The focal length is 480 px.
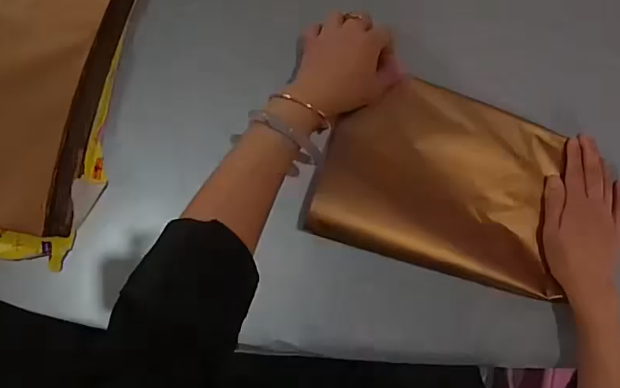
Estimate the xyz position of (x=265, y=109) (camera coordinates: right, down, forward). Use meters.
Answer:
(-0.035, -0.064, 0.363)

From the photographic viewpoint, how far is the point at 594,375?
36.2 cm

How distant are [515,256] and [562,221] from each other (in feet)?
0.187

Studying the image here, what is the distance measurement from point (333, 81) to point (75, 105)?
247mm

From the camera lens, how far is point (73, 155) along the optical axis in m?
0.417

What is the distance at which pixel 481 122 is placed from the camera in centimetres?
43.9

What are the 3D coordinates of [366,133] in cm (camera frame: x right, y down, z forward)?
(4.9, -5.4, 42.5)

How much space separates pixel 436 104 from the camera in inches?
17.26

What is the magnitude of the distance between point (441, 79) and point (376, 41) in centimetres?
7.6

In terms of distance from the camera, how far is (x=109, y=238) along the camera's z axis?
413mm

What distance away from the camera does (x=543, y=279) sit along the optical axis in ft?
1.345

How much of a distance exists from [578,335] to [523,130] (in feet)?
0.682

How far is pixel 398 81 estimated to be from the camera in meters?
0.440

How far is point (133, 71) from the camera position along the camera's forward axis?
1.492ft

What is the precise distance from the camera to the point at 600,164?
0.420 m

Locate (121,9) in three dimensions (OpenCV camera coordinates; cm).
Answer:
(-20.1, -19.2, 45.1)
